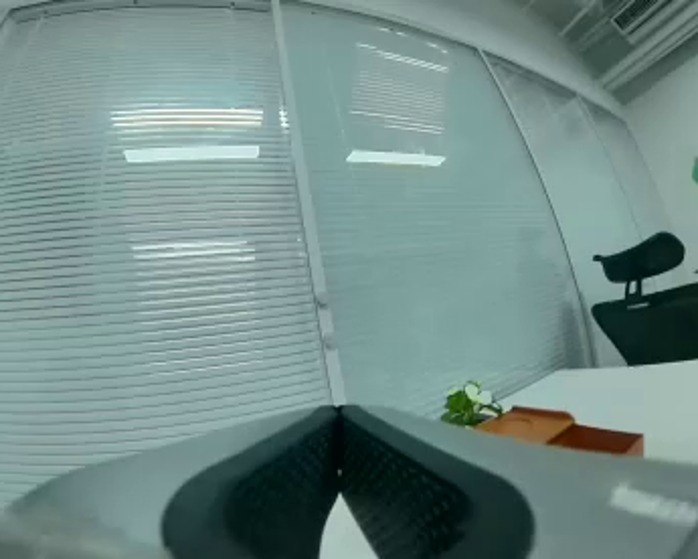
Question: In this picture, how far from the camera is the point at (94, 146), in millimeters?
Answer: The depth is 560 mm.

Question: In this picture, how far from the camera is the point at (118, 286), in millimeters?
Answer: The depth is 543 mm.

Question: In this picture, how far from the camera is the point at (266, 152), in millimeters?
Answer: The depth is 731 mm.

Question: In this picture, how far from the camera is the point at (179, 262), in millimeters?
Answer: The depth is 603 mm.

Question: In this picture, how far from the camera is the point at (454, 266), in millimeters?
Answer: The depth is 887 mm.

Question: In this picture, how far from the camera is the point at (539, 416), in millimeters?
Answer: The depth is 482 mm.

